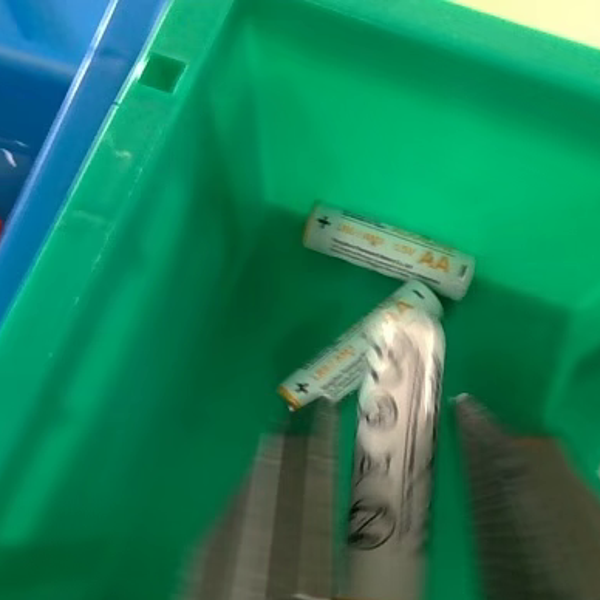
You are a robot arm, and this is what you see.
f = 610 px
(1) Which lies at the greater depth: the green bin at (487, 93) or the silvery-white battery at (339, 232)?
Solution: I'd go with the silvery-white battery.
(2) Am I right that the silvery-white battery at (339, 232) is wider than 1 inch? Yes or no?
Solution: No
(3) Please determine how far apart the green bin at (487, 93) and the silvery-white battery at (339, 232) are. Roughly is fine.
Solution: Looks like 7 centimetres.
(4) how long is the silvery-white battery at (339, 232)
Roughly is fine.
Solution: It's 5 centimetres long.
